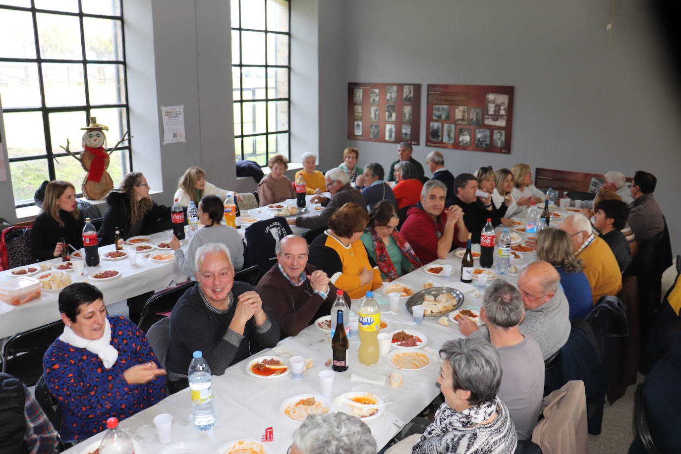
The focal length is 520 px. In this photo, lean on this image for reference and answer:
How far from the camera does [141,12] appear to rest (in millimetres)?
7098

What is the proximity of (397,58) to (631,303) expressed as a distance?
6.75 metres

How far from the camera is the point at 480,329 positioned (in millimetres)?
3170

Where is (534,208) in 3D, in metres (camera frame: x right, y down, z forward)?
(2.28, -0.21, 6.16)

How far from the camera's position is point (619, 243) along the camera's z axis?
458cm

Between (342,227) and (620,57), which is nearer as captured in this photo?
(342,227)

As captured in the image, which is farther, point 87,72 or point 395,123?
point 395,123

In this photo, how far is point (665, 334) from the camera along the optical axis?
3.78 meters

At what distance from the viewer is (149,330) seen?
307cm

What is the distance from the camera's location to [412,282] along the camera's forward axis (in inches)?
161

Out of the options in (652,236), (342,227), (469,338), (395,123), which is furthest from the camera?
(395,123)

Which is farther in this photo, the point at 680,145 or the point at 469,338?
the point at 680,145

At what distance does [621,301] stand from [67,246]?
15.0 feet

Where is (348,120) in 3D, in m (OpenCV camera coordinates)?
(0.16, -2.13, 10.48)

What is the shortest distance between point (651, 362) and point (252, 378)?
10.4ft

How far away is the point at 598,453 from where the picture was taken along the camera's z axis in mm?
3510

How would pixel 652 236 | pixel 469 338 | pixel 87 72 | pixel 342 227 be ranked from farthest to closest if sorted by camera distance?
pixel 87 72 > pixel 652 236 > pixel 342 227 > pixel 469 338

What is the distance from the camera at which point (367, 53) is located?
9875mm

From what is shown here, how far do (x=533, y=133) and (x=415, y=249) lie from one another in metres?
4.45

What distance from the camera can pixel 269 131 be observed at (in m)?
9.92

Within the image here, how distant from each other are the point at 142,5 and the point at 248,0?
7.80 ft

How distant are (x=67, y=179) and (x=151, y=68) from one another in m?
1.88

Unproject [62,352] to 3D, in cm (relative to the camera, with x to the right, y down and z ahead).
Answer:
(-133, 60, 250)
